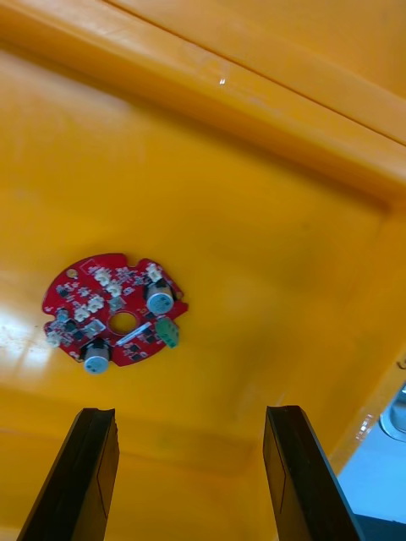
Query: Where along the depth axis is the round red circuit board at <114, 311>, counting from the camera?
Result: approximately 22.1 cm
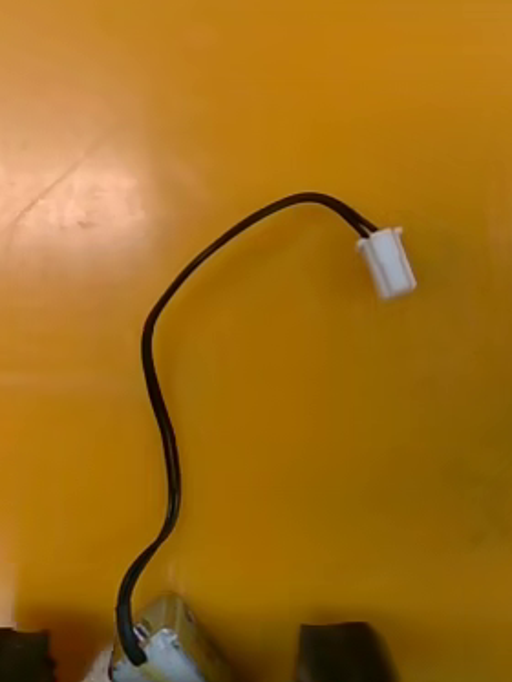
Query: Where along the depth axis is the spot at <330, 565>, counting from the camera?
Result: approximately 10.5 cm
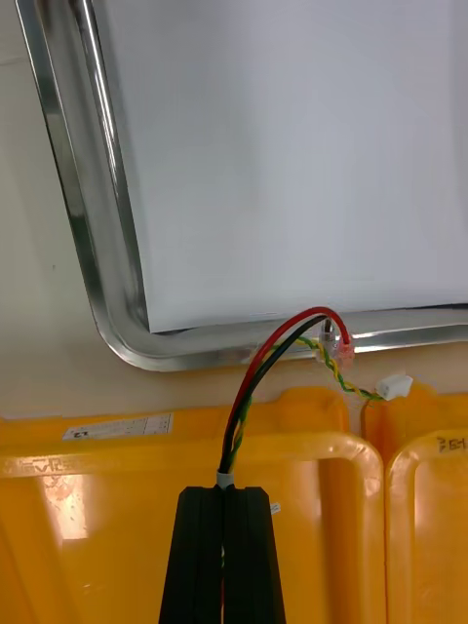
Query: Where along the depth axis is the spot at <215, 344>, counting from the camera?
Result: approximately 23.1 cm
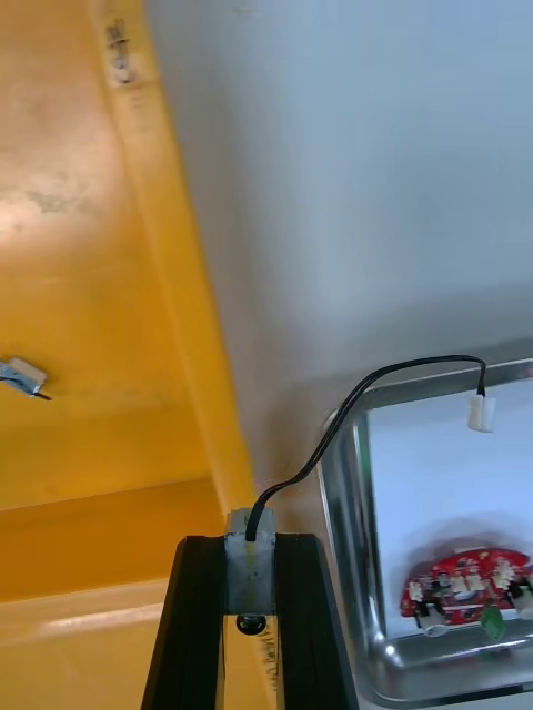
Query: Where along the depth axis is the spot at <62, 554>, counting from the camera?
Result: approximately 23.1 cm
